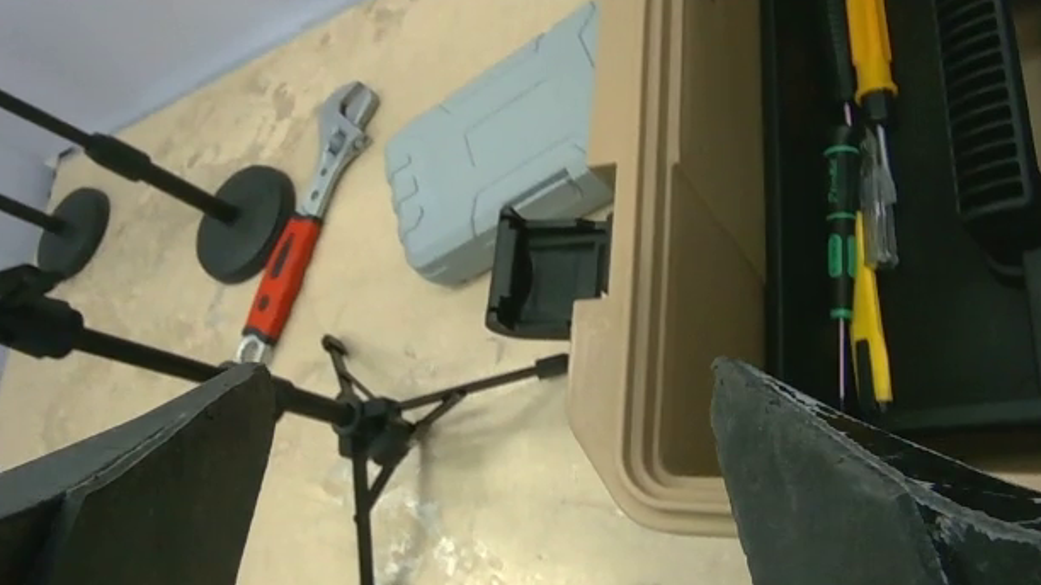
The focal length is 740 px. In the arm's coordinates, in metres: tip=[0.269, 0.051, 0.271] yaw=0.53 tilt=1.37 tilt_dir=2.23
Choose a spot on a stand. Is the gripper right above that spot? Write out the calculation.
Stand: at (0, 315)
Spot straight below the gripper: (637, 500)
Offset right in the image ≈ -0.194 m
Offset up in the image ≈ 0.070 m
Image right, in the arm's axes = (cos(yaw), sin(yaw)) = (cos(0.53), sin(0.53)) = (0.863, 0.506)
Image up, in the arm's axes = (-sin(yaw), cos(yaw)) = (-0.506, 0.863)
Move = offset right × image right + offset up × image up = -0.194 × (0.863, 0.506) + 0.070 × (-0.506, 0.863) = (-0.203, -0.038) m
Goal = tip + move = (0.269, 0.051) + (-0.203, -0.038) = (0.066, 0.013) m
Distance to move = √((-0.203)² + (-0.038)²) = 0.207 m
Lined up (within 0.02 m)? 0.207 ≥ 0.02, so no
